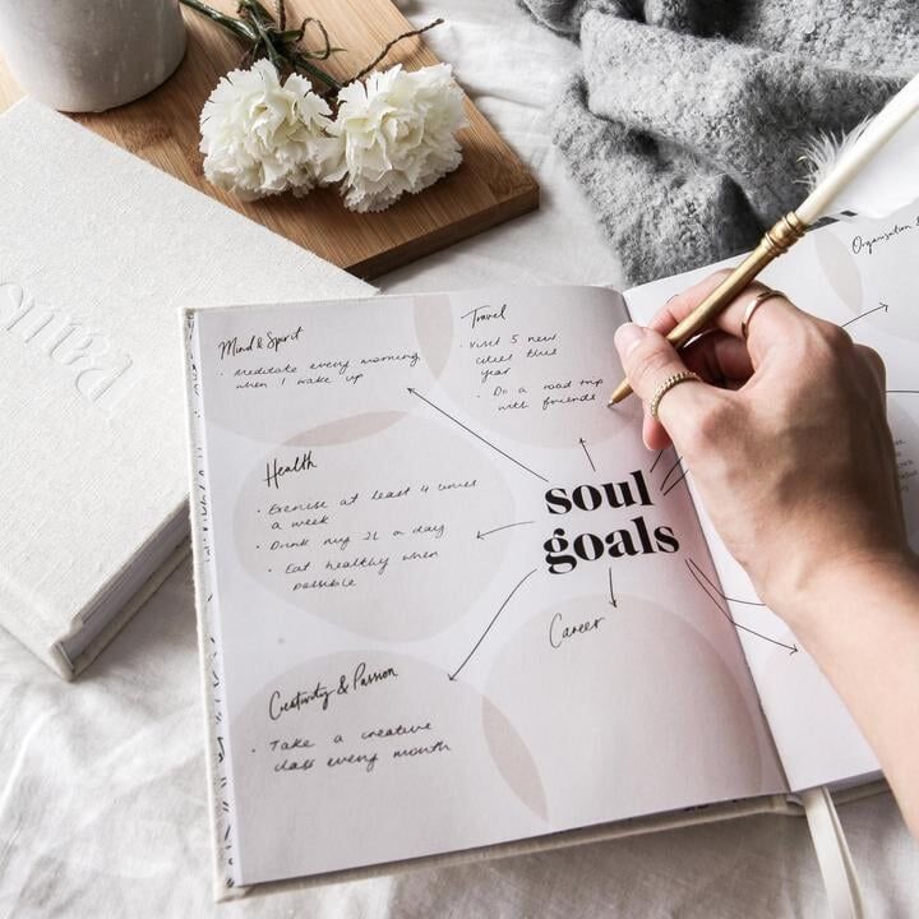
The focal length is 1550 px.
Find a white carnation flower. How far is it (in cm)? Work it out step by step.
Position in the image: (396, 134)
Endpoints: (345, 203), (449, 68)
Size in pixels = √((449 - 345)² + (203 - 68)²) = 170 px
Physical size ≈ 6.5 cm
Depth = focal length × physical size / size in pixels = 1550 × 6.5 / 170 = 59.3 cm
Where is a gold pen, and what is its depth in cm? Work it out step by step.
Position in the image: (729, 287)
Endpoints: (609, 405), (800, 218)
Size in pixels = √((800 - 609)² + (405 - 218)²) = 267 px
Physical size ≈ 8.5 cm
Depth = focal length × physical size / size in pixels = 1550 × 8.5 / 267 = 49.3 cm
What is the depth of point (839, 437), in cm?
47.4
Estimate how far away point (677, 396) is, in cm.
48.9
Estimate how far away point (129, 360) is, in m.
0.553
